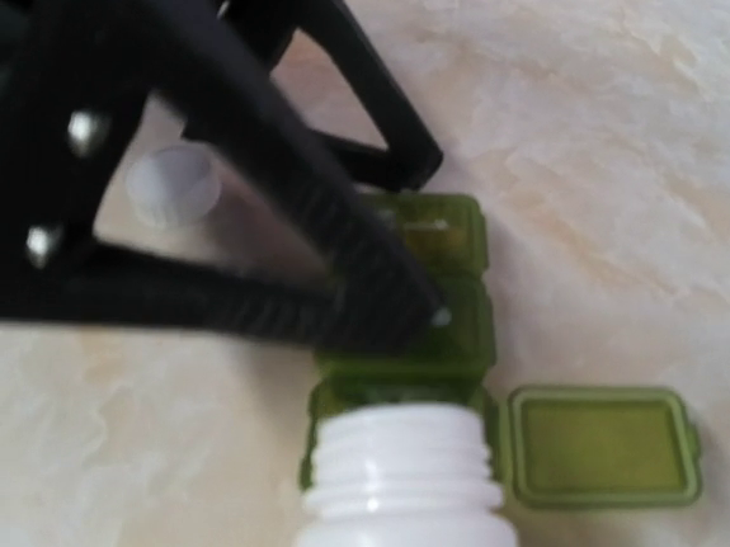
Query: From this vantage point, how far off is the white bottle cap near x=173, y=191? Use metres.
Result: 0.199 m.
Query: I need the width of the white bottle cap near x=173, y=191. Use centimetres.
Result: 3.0 cm.
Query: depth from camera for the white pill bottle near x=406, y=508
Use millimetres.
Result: 83 mm.
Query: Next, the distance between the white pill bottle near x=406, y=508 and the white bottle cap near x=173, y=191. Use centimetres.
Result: 15.1 cm.
